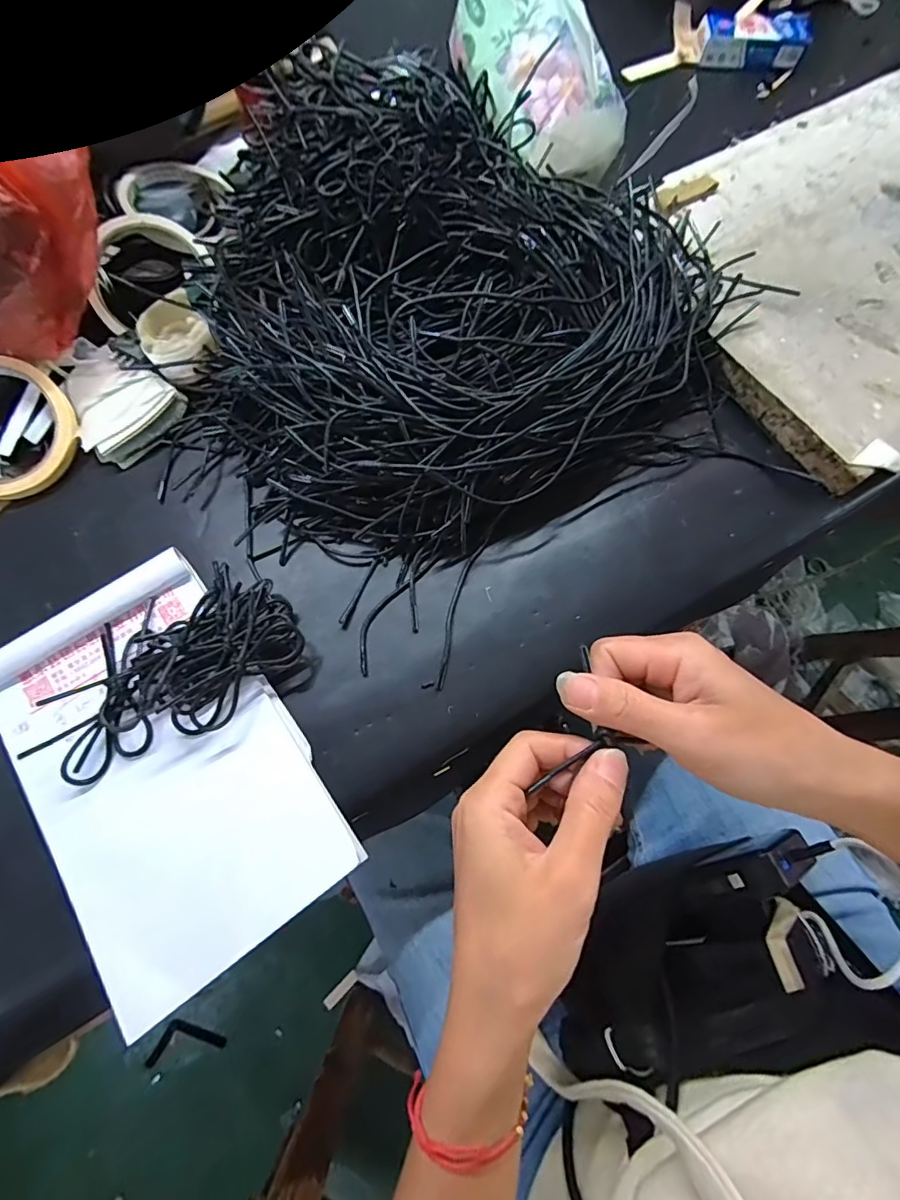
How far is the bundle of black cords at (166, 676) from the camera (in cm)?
28.6
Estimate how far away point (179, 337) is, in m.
0.34
